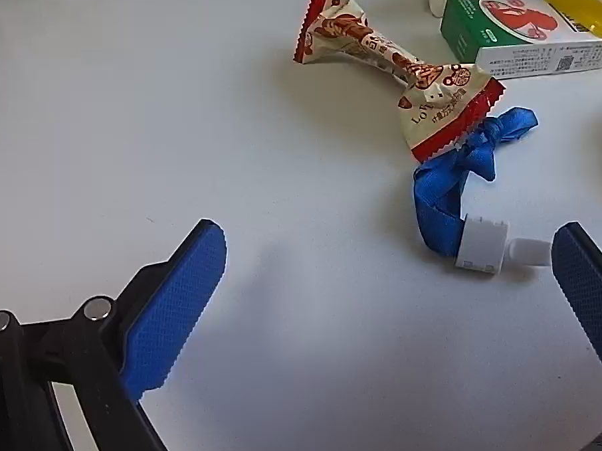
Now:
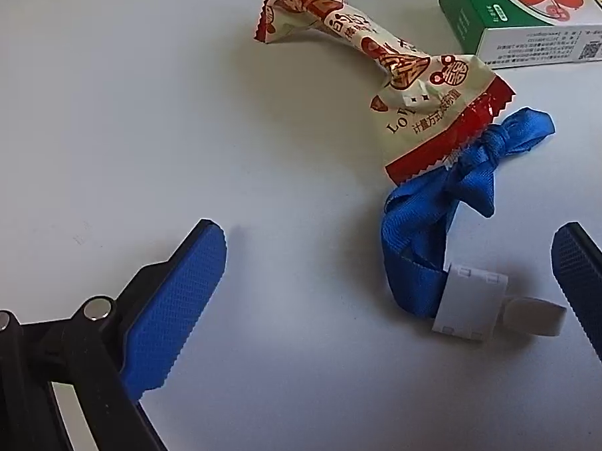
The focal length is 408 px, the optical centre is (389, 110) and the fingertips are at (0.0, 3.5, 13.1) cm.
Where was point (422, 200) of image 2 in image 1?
[441, 171]
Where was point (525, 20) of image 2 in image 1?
[511, 40]
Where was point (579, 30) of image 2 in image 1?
[555, 46]
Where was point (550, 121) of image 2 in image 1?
[533, 115]
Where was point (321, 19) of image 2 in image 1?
[358, 40]
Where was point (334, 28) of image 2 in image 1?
[369, 47]
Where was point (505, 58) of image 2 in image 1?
[496, 71]
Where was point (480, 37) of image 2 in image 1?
[476, 55]
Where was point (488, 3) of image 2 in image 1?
[481, 28]
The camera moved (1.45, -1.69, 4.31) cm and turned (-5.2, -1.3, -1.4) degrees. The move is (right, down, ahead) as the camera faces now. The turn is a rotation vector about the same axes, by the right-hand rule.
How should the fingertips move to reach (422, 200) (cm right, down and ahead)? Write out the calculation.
Same point in image 1: (441, 171)
Lens distortion: small
Corrected for the turn = (441, 171) rotated by (5.2, 1.3, 1.4) degrees = (449, 135)
Shift in y = 135 - 200 = -65 px
Pixels from centre = 135 - 110 = 25 px
Depth = (focal length * move down - pixels from centre * move ahead) / shift = (408 * (-1.69) - 25 * 4.31) / (-65) = (-689.52 - 107.75) / (-65) = -797.27 / (-65) = 12.3 cm
Right of the camera = (x - centre x) * depth / focal length = (422 - 389) * 12.3 / 408 = 1.0 cm
Down from the camera = (y - centre y) * depth / focal length = (200 - 110) * 12.3 / 408 = 2.7 cm
Offset = (right, down, depth) - fingertips = (1.0, 2.7, 12.3) - (0.0, 3.5, 13.1) = (1.0, -0.8, -0.8) cm
Between the fingers? yes
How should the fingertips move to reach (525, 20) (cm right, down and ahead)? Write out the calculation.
Same point in image 1: (511, 40)
Lens distortion: too large to triangulate
Estimated depth ≈ 16.4 cm
Right of the camera ≈ 5.8 cm
Down from the camera ≈ -3.8 cm
Offset = (right, down, depth) - fingertips = (5.8, -3.8, 16.4) - (0.0, 3.5, 13.1) = (5.8, -7.3, 3.3) cm
Between the fingers? no
